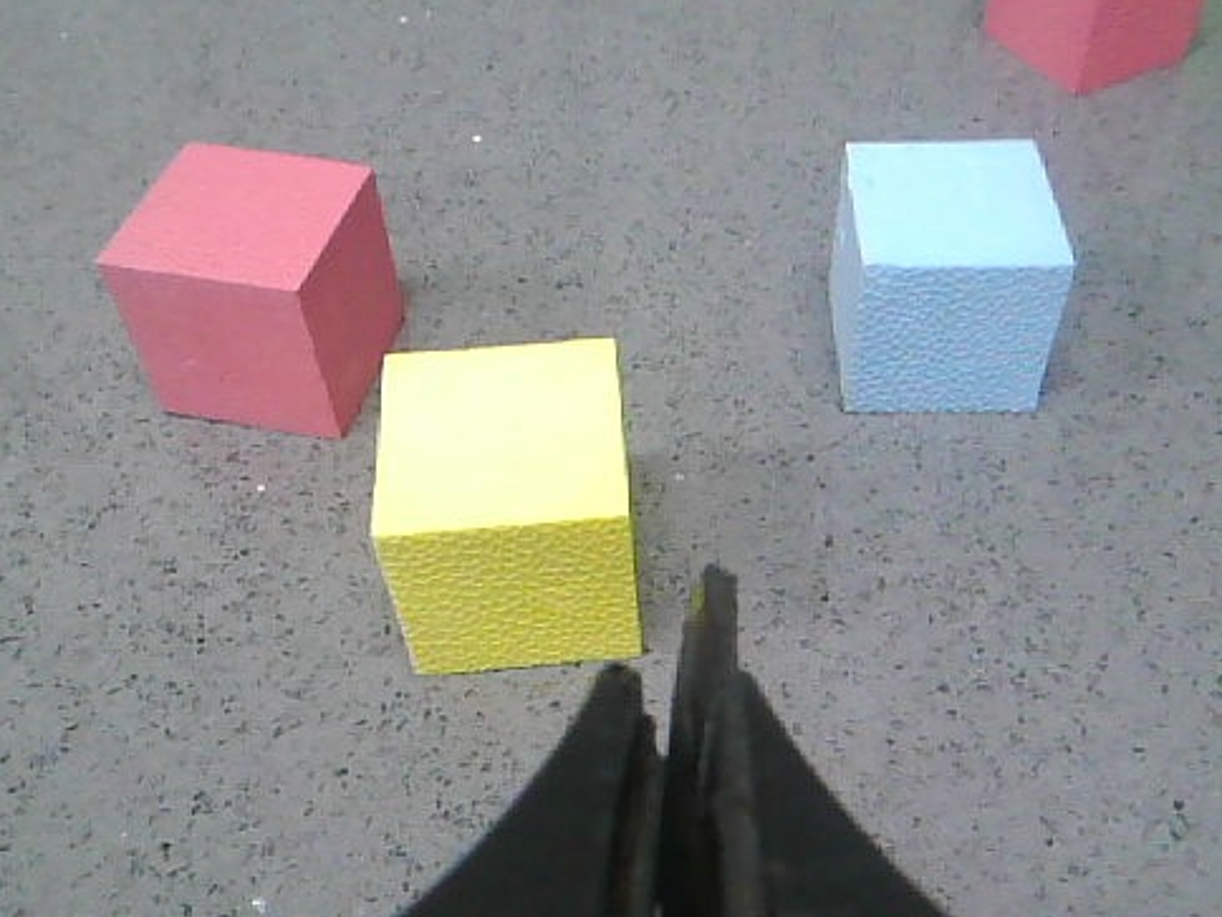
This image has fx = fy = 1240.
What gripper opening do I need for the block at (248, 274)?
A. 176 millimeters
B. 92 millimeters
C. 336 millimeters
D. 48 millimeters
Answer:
B
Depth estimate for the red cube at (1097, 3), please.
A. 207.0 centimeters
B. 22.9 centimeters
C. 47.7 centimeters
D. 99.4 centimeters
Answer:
C
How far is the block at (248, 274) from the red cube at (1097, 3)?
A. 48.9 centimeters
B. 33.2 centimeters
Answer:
B
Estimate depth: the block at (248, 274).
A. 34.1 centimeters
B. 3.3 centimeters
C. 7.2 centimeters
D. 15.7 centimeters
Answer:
A
